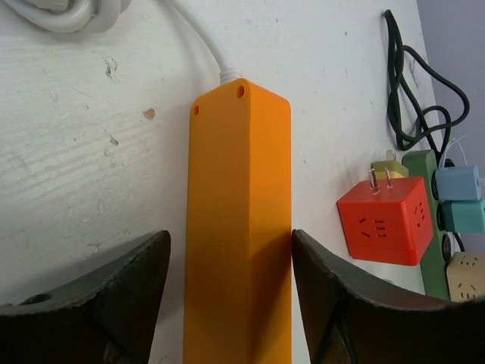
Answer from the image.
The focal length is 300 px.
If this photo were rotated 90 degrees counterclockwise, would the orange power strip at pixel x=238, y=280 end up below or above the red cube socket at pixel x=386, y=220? below
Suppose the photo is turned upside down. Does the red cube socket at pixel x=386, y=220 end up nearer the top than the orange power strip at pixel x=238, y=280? no
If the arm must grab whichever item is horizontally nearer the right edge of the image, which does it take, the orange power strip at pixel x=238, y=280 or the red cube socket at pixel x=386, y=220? the red cube socket
